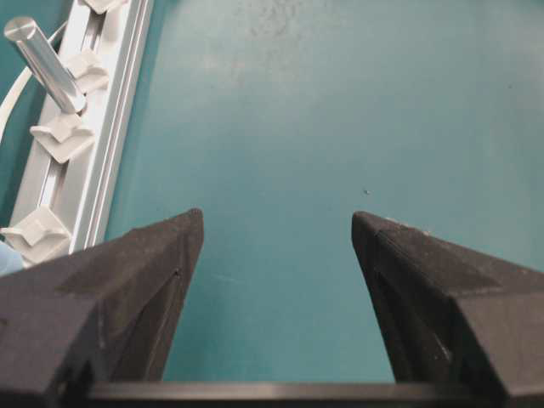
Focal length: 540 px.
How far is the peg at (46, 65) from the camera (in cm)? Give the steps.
True size ≈ 1.2 cm
Edges: (33, 75), (58, 57)
Apparent size = sqrt((58 - 33)^2 + (75 - 57)^2) = 31 px
Distance from the camera = focal length * true size / apparent size = 540 * 1.2 / 31 = 20.9 cm
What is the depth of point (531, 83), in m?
0.267
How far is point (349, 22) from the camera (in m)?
0.288
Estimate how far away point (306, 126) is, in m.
0.265
